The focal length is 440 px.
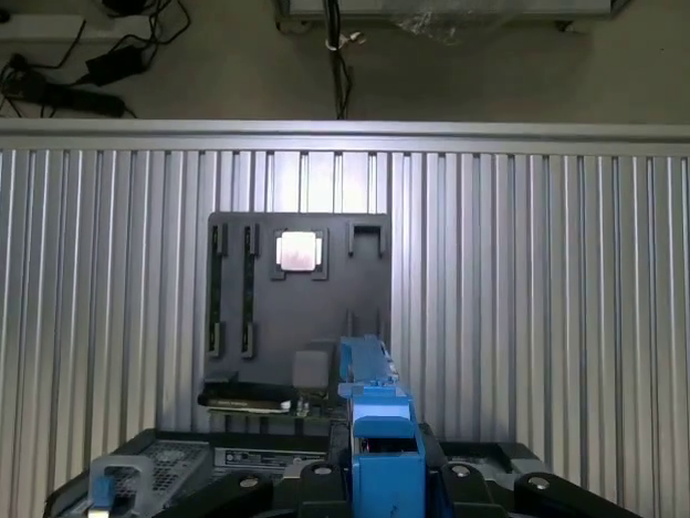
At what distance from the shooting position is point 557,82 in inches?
53.73

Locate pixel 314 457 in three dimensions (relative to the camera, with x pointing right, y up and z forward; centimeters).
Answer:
(-3.2, -21.2, 45.9)

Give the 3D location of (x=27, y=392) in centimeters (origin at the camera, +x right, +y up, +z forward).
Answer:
(-36.1, -15.1, 48.6)

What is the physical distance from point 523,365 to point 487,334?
0.053 metres

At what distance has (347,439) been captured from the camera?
12.2cm

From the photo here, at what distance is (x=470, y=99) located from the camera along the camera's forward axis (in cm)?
135.6

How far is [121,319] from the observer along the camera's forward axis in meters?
0.489

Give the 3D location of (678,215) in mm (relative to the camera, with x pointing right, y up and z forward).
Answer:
(383, 50, 495)

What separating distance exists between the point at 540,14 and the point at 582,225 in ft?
3.522

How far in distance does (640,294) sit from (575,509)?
0.493 meters

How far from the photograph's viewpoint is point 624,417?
475 millimetres

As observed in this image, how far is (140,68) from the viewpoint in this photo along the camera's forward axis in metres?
1.360

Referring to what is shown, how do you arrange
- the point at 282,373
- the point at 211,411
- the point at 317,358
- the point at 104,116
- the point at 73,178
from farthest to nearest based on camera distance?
the point at 104,116
the point at 73,178
the point at 282,373
the point at 211,411
the point at 317,358

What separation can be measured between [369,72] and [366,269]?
1065 mm

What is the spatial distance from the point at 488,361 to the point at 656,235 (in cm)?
24.3

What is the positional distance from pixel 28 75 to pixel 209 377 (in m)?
1.448

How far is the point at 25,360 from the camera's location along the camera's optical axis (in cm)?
48.9

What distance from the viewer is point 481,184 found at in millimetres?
498

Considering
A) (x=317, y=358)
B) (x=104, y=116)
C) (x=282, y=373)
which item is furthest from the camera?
(x=104, y=116)

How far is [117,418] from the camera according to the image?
1.572ft

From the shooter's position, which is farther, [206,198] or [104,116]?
[104,116]
